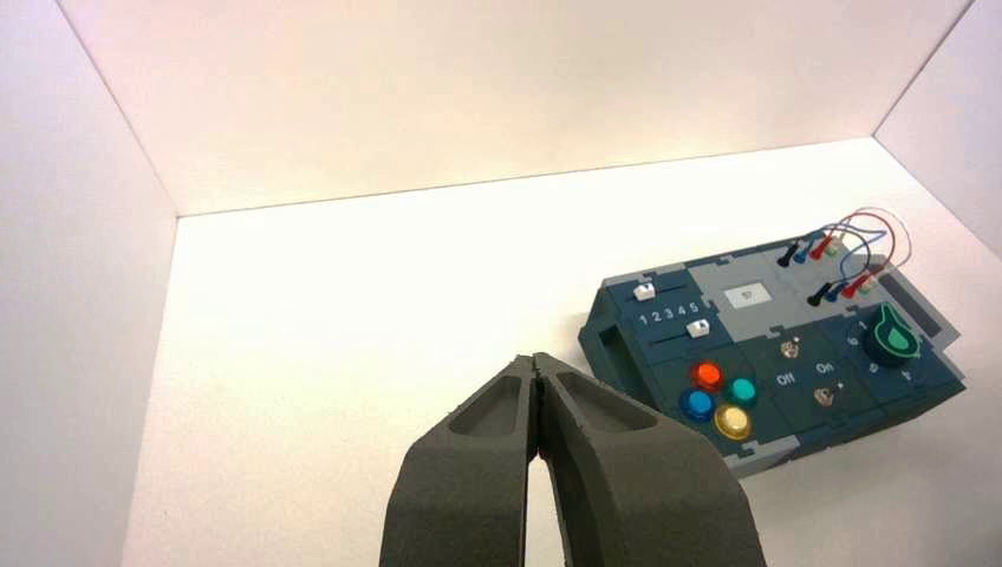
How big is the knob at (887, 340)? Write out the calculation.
Physical span: about 5.3 cm
Edges: (870, 319), (906, 362)
Span in the image = sqrt((906 - 870)^2 + (362 - 319)^2) = 56 px
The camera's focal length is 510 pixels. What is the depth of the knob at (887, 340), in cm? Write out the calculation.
Distance = focal length * physical span / span in the image = 510 * 5.3 / 56 = 48.3 cm
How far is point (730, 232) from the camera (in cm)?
73.1
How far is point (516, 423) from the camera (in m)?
0.094
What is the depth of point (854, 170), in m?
0.835
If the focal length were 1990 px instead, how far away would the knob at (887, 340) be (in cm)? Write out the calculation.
Distance = focal length * physical span / span in the image = 1990 * 5.3 / 56 = 188.3 cm
